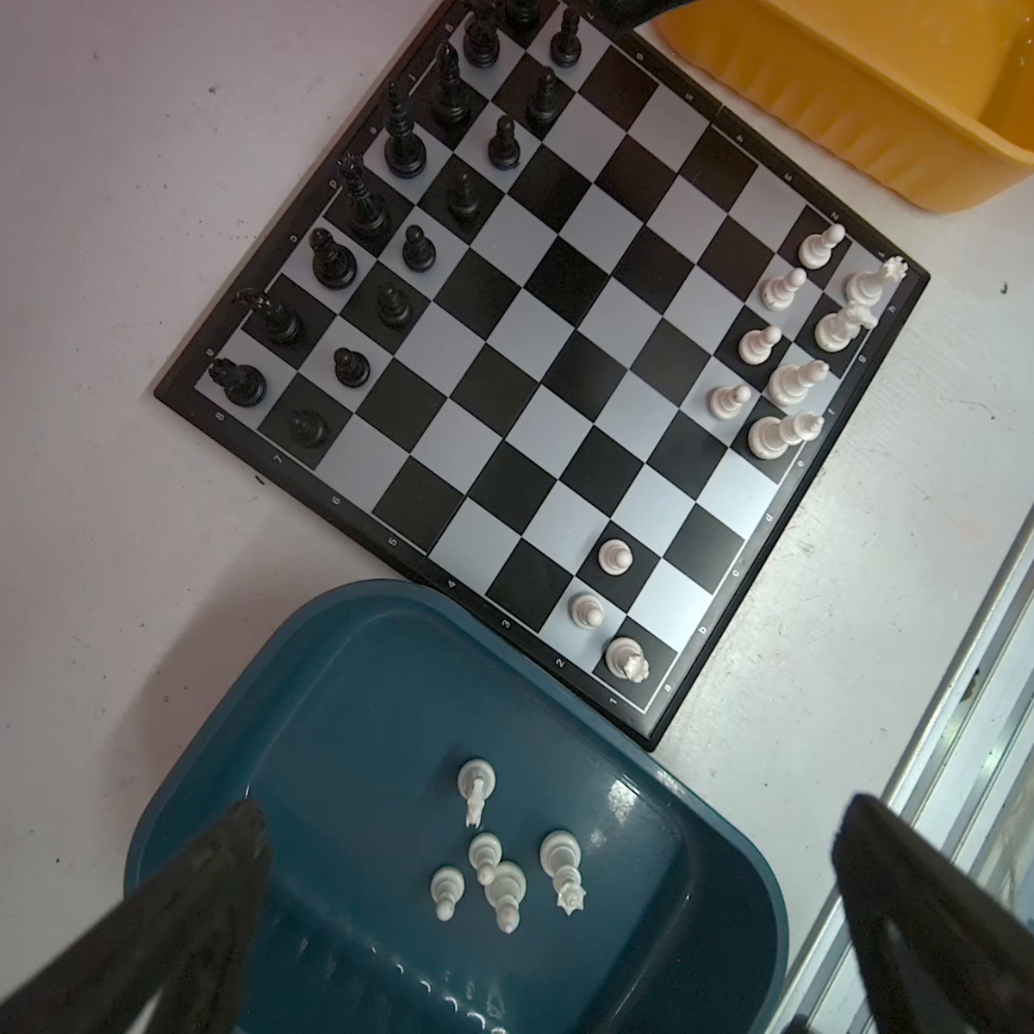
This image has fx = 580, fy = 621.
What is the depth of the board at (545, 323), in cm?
28.1
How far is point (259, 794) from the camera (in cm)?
27.2
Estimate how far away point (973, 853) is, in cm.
31.7
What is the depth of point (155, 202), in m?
0.28
